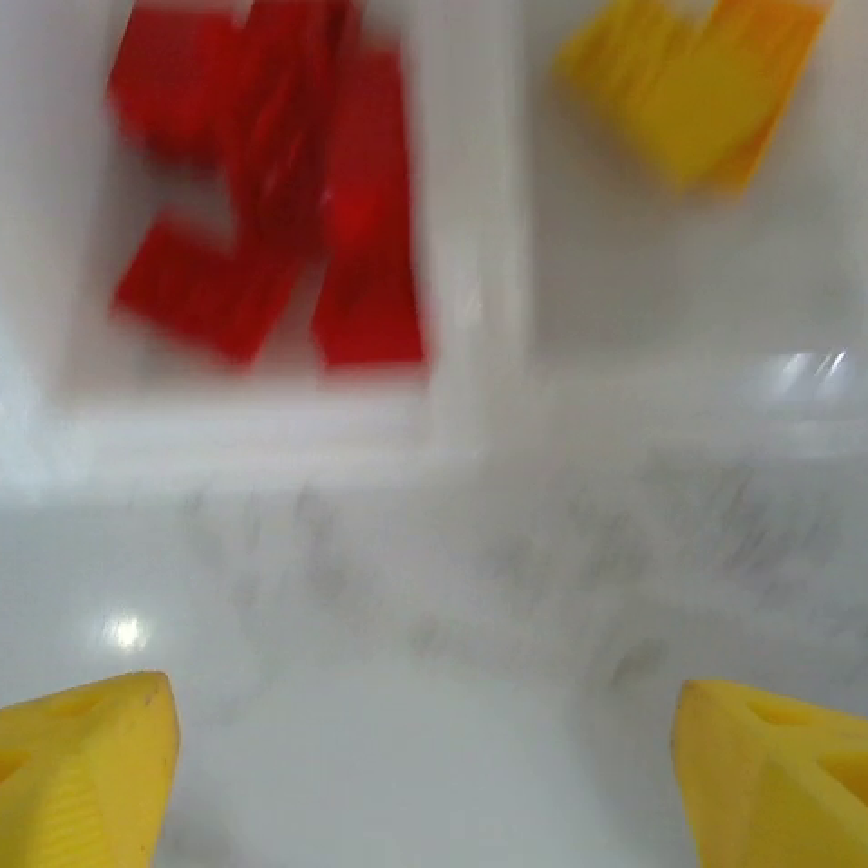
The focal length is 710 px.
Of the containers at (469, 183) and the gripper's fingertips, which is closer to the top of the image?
the containers at (469, 183)
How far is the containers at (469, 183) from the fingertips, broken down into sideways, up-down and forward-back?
0.008 meters to the right; 0.059 meters up; 0.080 meters forward
